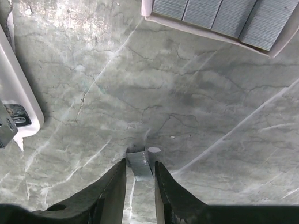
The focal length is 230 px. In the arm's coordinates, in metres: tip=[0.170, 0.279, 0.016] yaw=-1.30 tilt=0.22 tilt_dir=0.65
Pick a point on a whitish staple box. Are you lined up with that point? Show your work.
Whitish staple box: pixel (207, 34)
Where the gripper would land: (139, 164)
Error right in the image ≈ 0.030 m
Error up in the image ≈ 0.083 m
Image right, in the arm's axes = (cos(yaw), sin(yaw)) = (cos(-1.30), sin(-1.30)) = (0.267, -0.964)
Image up, in the arm's axes = (-sin(yaw), cos(yaw)) = (0.964, 0.267)
Move = error right × image right + error up × image up = 0.030 × (0.267, -0.964) + 0.083 × (0.964, 0.267) = (0.088, -0.007) m
New position = tip + move = (0.170, 0.279) + (0.088, -0.007) = (0.258, 0.272) m
Distance to move = √(0.088² + (-0.007)²) = 0.088 m
Lined up (within 0.02 m)? 0.088 ≥ 0.02, so no
